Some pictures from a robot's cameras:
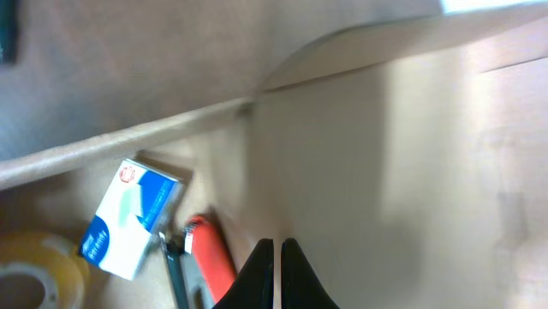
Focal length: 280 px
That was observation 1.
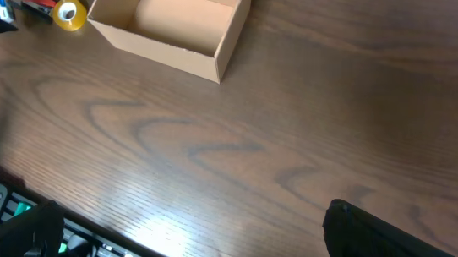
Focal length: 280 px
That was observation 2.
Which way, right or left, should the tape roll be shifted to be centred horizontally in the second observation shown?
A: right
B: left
A: right
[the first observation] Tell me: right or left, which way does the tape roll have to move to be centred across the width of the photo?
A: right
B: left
A: right
